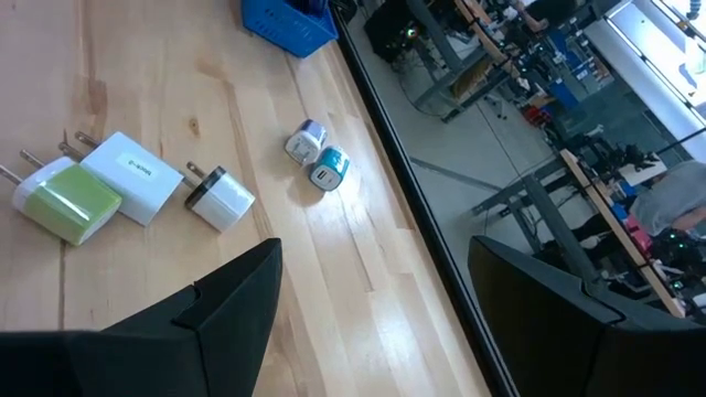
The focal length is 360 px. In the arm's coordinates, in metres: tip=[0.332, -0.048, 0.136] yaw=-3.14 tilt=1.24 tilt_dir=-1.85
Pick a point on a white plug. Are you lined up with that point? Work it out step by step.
White plug: at (218, 200)
Going straight down, the gripper lands at: (196, 382)
Gap right in the image ≈ -0.028 m, ignoring height (the point only appears right of the landing spot because of the viewpoint)
Gap up in the image ≈ 0.100 m
Image right, in the arm's axes = (cos(yaw), sin(yaw)) = (cos(-3.14), sin(-3.14)) = (-1.000, -0.002)
Image up, in the arm's axes = (-sin(yaw), cos(yaw)) = (0.002, -1.000)
Move = gap right × image right + gap up × image up = -0.028 × (-1.000, -0.002) + 0.100 × (0.002, -1.000) = (0.028, -0.100) m
Goal = tip + move = (0.332, -0.048) + (0.028, -0.100) = (0.360, -0.148) m
Length of the move = √(0.028² + (-0.100)²) = 0.104 m
Lined up (within 0.02 m)? 0.104 ≥ 0.02, so no
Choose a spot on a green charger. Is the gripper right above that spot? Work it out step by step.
Green charger: at (62, 197)
Going straight down, the gripper lands at: (196, 382)
Gap right in the image ≈ -0.098 m
Gap up in the image ≈ 0.055 m
Image right, in the arm's axes = (cos(yaw), sin(yaw)) = (cos(-3.14), sin(-3.14)) = (-1.000, -0.002)
Image up, in the arm's axes = (-sin(yaw), cos(yaw)) = (0.002, -1.000)
Move = gap right × image right + gap up × image up = -0.098 × (-1.000, -0.002) + 0.055 × (0.002, -1.000) = (0.098, -0.055) m
Goal = tip + move = (0.332, -0.048) + (0.098, -0.055) = (0.430, -0.103) m
Length of the move = √(0.098² + (-0.055)²) = 0.112 m
Lined up (within 0.02 m)? 0.112 ≥ 0.02, so no
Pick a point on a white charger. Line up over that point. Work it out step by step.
White charger: at (305, 142)
Going straight down, the gripper lands at: (196, 382)
Gap right in the image ≈ 0.029 m
Gap up in the image ≈ 0.213 m
Image right, in the arm's axes = (cos(yaw), sin(yaw)) = (cos(-3.14), sin(-3.14)) = (-1.000, -0.002)
Image up, in the arm's axes = (-sin(yaw), cos(yaw)) = (0.002, -1.000)
Move = gap right × image right + gap up × image up = 0.029 × (-1.000, -0.002) + 0.213 × (0.002, -1.000) = (-0.029, -0.213) m
Goal = tip + move = (0.332, -0.048) + (-0.029, -0.213) = (0.303, -0.261) m
Length of the move = √((-0.029)² + (-0.213)²) = 0.215 m
Lined up before the move (within 0.02 m)? 0.215 ≥ 0.02, so no
